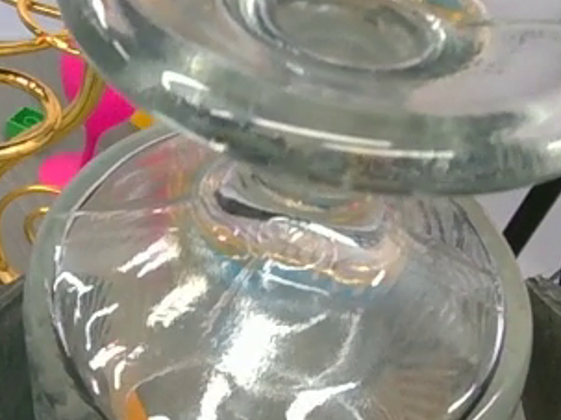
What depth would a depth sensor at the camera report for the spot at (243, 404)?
Roughly 9.3 cm
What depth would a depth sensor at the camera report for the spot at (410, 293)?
Roughly 9.9 cm
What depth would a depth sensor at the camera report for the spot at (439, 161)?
Roughly 6.0 cm
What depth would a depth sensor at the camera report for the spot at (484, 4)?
Roughly 7.6 cm
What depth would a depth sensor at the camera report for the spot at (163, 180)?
Roughly 10.6 cm
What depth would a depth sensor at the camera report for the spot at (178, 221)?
Roughly 10.1 cm
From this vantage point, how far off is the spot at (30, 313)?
Roughly 10.2 cm
